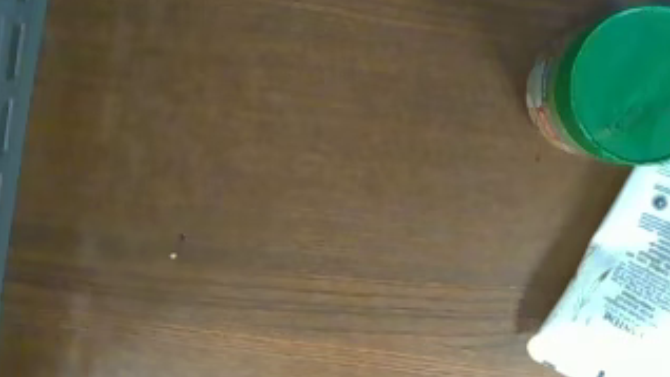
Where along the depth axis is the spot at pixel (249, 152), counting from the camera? 0.370 meters.
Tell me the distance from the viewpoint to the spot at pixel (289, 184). 0.370 meters.
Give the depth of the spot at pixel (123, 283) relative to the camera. 0.382 meters.
